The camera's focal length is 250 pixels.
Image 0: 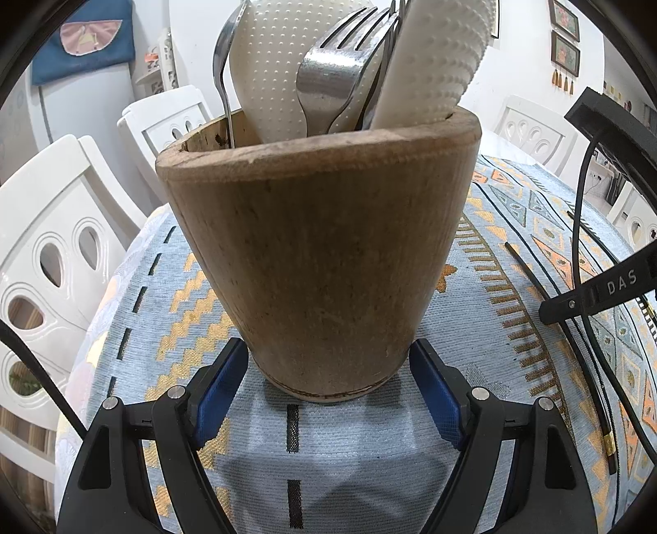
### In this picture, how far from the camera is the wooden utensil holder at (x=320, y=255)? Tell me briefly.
That's 4.9 cm.

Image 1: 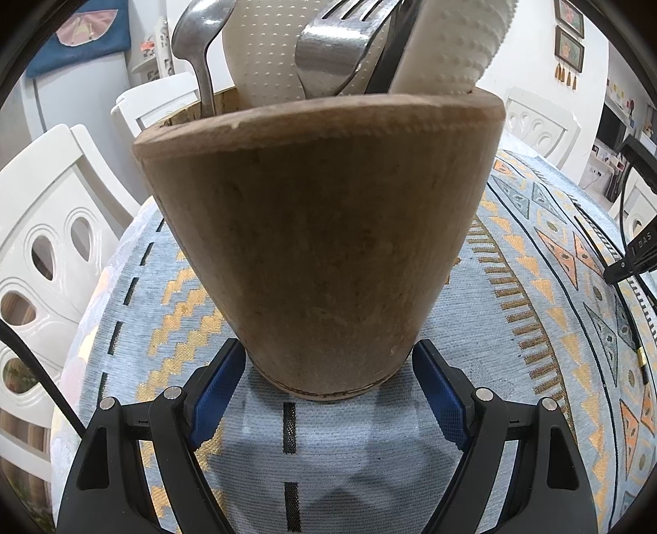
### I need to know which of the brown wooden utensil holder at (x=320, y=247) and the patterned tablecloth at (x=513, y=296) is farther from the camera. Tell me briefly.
The farther one is the patterned tablecloth.

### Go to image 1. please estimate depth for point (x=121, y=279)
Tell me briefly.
16.3 cm from the camera.

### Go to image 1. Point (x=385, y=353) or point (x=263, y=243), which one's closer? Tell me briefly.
Point (x=263, y=243) is closest.

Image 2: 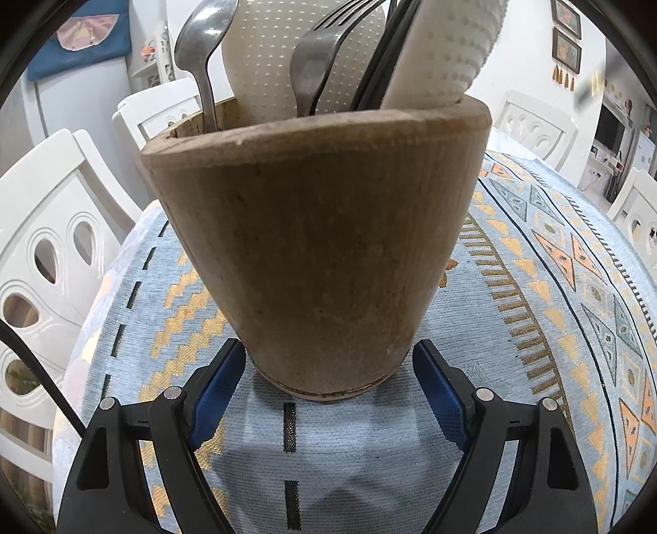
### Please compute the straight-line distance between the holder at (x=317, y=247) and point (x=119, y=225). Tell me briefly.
About 35.3 cm, straight-line.

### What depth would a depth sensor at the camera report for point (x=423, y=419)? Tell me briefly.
About 10.5 cm.

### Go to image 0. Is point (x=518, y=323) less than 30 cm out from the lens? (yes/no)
Yes

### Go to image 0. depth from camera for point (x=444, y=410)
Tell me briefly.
7.4 cm from the camera.

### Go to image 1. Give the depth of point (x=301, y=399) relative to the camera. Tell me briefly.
It's roughly 11.5 cm from the lens.

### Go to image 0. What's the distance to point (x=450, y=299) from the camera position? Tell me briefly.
Maybe 16.0 cm.

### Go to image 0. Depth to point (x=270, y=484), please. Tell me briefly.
Approximately 8.8 cm.

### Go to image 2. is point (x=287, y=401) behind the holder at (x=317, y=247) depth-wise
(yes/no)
Yes

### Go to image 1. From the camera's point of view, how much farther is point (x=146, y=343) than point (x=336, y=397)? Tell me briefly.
Looks like 2.5 cm.

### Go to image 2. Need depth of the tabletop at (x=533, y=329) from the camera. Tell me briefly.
Approximately 13.0 cm.

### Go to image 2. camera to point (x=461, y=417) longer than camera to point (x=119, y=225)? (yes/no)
No

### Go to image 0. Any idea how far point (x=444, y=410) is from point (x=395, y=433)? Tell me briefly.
Approximately 4.4 cm.

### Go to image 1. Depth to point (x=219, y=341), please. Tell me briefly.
I'd say 13.9 cm.

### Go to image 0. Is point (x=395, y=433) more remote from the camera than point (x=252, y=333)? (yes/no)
Yes

